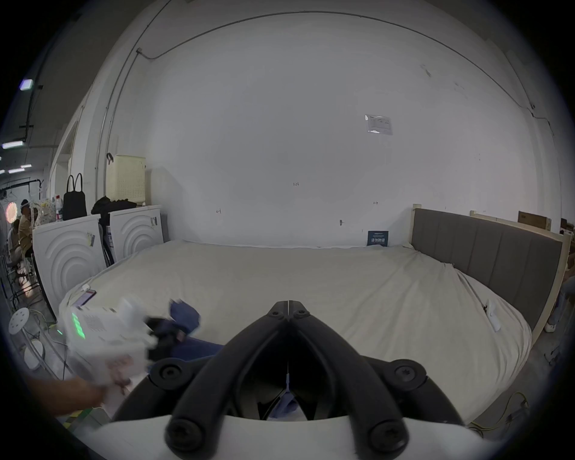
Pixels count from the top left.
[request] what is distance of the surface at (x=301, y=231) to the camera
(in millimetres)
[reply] Approximately 1297 mm.
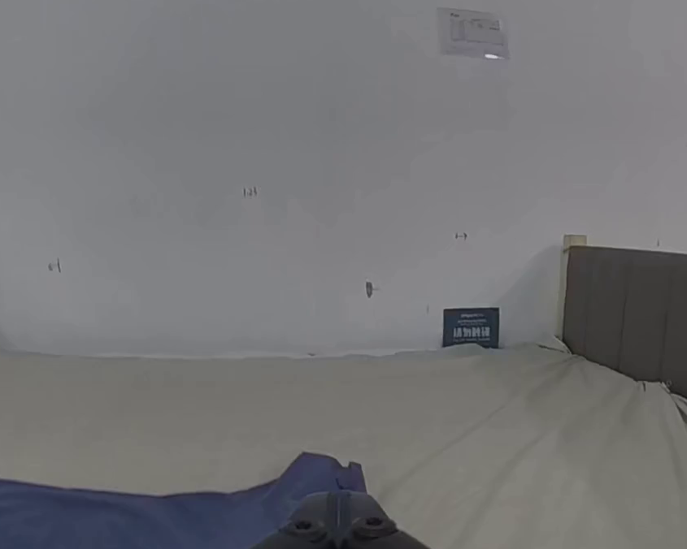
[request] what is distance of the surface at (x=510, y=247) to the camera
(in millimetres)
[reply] Approximately 1341 mm.
